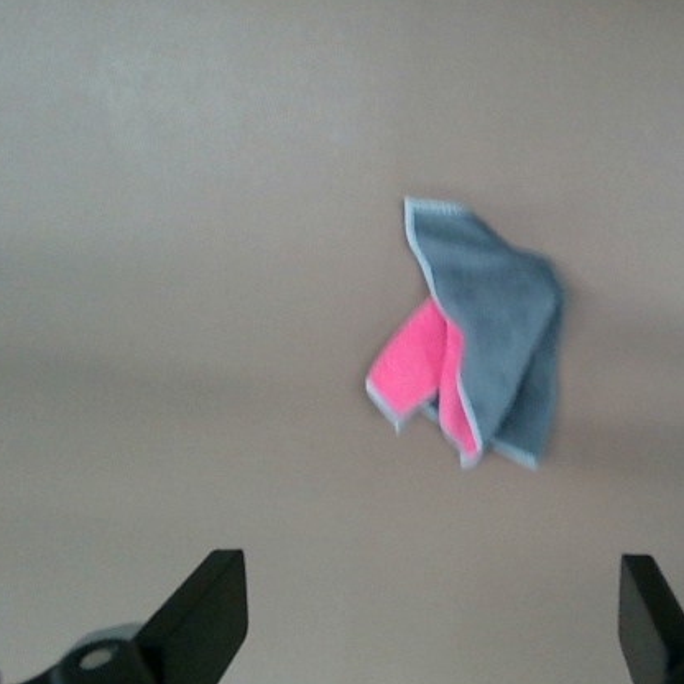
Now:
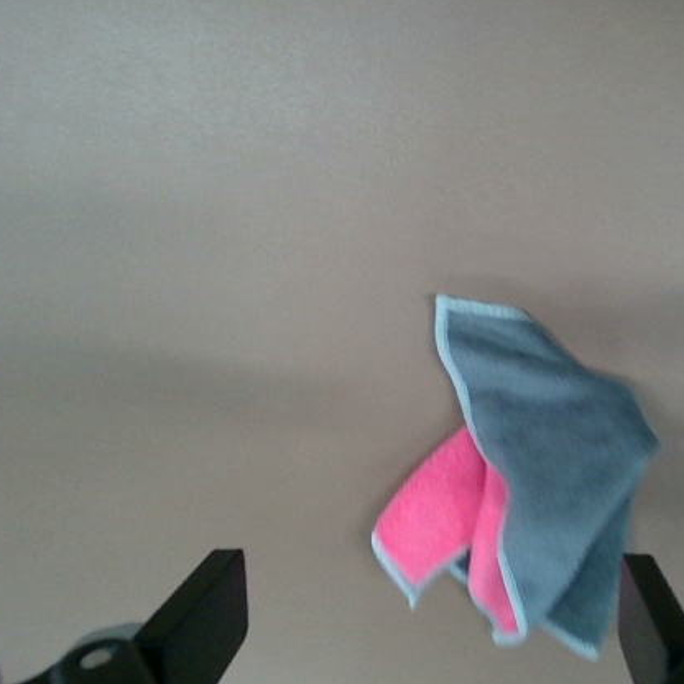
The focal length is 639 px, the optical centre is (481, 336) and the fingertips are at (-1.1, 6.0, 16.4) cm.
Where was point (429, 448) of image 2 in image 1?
[405, 315]
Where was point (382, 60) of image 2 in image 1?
[357, 31]
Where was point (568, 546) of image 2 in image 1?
[505, 373]
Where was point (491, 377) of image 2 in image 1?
[446, 256]
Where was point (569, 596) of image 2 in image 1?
[512, 418]
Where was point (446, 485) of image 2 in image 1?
[418, 342]
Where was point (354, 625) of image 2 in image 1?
[355, 458]
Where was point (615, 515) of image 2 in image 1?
[538, 347]
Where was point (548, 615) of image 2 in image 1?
[497, 434]
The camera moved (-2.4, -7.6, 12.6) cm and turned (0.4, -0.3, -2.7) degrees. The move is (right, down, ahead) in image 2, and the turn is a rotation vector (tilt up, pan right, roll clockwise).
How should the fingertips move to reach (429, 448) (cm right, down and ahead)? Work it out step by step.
Match in image 1: (405, 315)
Lens distortion: small
With the camera's turn undone = (405, 315) rotated by (-0.4, 0.3, 2.7) degrees = (409, 316)
Parallax in y = 316 - 448 = -132 px
Pixels from centre = 316 - 336 = -20 px
Depth = (focal length * move down - pixels from centre * move ahead) / parallax = (639 * (-7.6) - (-20) * 12.6) / (-132) = (-4856.4 - (-252)) / (-132) = -4604.4 / (-132) = 34.9 cm
Right of the camera = (x - centre x) * depth / focal length = (429 - 481) * 34.9 / 639 = -2.8 cm
Down from the camera = (y - centre y) * depth / focal length = (448 - 336) * 34.9 / 639 = 6.1 cm
From the fingertips = (right, down, depth) - fingertips = (-2.8, 6.1, 34.9) - (-1.1, 6.0, 16.4) = (-1.7, 0.1, 18.5) cm
Between the fingers? no
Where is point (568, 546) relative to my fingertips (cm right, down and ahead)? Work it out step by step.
Match in image 1: (505, 373)
Lens distortion: small
With the camera's turn undone = (505, 373) rotated by (-0.4, 0.3, 2.7) degrees = (506, 379)
Parallax in y = 379 - 546 = -167 px
Pixels from centre = 379 - 336 = 43 px
Depth = (focal length * move down - pixels from centre * move ahead) / parallax = (639 * (-7.6) - 43 * 12.6) / (-167) = (-4856.4 - 541.8) / (-167) = -5398.2 / (-167) = 32.3 cm
Right of the camera = (x - centre x) * depth / focal length = (568 - 481) * 32.3 / 639 = 4.4 cm
Down from the camera = (y - centre y) * depth / focal length = (546 - 336) * 32.3 / 639 = 10.6 cm
From the fingertips = (right, down, depth) - fingertips = (4.4, 10.6, 32.3) - (-1.1, 6.0, 16.4) = (5.5, 4.6, 15.9) cm
Between the fingers? no
